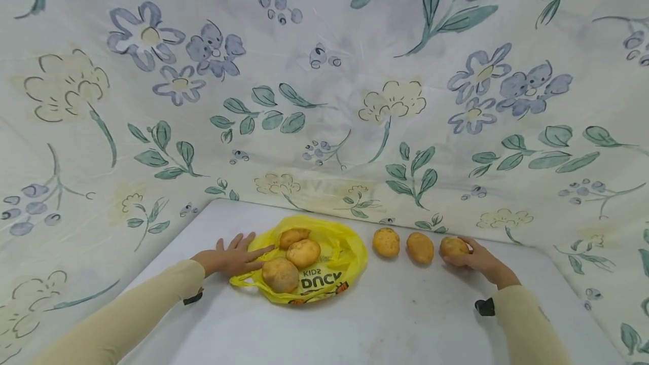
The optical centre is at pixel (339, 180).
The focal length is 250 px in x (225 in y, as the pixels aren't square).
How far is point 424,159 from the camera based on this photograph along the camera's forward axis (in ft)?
1.89

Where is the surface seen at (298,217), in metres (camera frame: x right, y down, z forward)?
(-0.104, 0.105, 0.630)

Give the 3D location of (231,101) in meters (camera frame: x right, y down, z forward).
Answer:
(-0.238, -0.195, 0.543)

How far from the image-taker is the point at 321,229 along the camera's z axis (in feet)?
2.04

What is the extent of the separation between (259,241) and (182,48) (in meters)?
0.48

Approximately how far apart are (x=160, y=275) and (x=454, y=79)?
603 millimetres

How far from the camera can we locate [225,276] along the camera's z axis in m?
0.53

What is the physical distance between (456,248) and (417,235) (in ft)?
0.31

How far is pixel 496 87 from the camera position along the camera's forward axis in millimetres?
469

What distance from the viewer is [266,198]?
722 millimetres

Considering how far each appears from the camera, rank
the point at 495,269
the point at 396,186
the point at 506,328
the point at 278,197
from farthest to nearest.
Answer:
the point at 278,197 > the point at 396,186 > the point at 495,269 > the point at 506,328

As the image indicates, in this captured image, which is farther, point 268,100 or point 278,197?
point 278,197

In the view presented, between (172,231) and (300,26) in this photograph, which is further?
(172,231)

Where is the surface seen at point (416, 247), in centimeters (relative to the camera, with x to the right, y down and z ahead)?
(19.4, 18.4, 61.2)

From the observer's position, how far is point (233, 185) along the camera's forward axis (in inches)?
28.23

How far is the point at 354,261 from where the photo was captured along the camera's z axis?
541 mm

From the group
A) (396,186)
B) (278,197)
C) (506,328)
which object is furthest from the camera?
(278,197)

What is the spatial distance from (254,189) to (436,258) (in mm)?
542

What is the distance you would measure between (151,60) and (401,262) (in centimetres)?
70.3

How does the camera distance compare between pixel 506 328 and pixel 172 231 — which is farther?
pixel 172 231

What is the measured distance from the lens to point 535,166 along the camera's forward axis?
539 millimetres

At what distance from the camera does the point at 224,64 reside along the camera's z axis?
493 mm

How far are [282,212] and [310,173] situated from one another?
0.20 m
